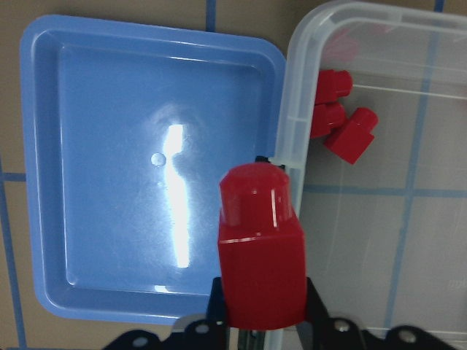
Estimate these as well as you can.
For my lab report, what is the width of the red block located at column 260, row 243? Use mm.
I'd say 30 mm.

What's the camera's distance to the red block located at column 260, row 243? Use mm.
It's 117 mm away.

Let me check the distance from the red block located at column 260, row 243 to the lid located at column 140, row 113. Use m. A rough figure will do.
Roughly 0.29 m.

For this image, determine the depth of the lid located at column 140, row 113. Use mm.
About 366 mm.

